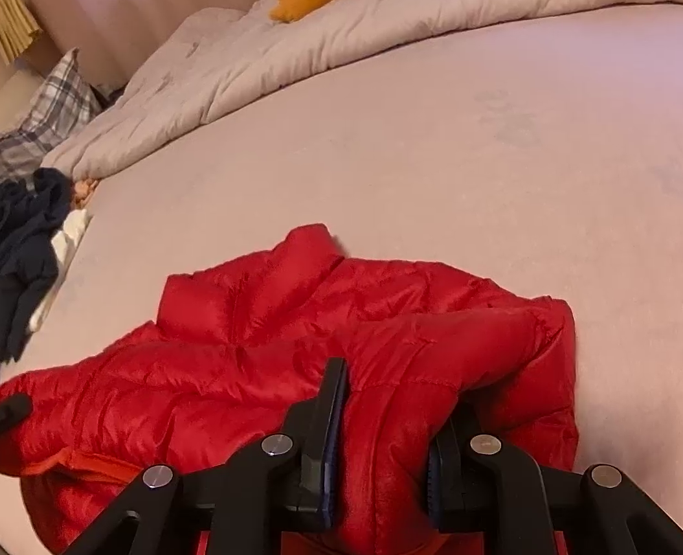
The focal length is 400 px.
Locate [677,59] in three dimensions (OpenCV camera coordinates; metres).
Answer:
(0.420, -0.282, 0.315)

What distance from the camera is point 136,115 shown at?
0.852 m

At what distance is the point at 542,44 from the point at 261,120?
18.18 inches

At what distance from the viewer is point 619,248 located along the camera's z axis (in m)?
0.235

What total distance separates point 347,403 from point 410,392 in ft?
0.049

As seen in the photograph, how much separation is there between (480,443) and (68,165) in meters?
1.121

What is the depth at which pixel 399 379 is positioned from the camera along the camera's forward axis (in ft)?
0.294

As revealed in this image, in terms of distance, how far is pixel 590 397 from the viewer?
0.191m

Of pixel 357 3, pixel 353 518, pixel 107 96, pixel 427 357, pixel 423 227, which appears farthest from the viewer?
pixel 107 96

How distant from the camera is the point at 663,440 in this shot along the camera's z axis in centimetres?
15.3

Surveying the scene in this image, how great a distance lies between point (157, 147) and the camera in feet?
2.576

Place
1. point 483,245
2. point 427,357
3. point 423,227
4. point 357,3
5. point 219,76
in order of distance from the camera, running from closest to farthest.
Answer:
point 427,357
point 483,245
point 423,227
point 357,3
point 219,76

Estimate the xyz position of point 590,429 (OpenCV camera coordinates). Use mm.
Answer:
(136, 87, 180)

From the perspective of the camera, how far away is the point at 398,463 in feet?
0.243

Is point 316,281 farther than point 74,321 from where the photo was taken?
No

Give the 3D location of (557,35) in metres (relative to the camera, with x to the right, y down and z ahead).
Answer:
(0.308, -0.357, 0.444)

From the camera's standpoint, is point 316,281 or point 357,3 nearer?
point 316,281

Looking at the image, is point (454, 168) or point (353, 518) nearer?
point (353, 518)

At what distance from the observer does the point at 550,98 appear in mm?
365

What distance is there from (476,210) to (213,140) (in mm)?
531

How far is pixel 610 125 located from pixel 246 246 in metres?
0.399

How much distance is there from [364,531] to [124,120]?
3.567 ft

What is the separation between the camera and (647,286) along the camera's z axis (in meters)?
0.210
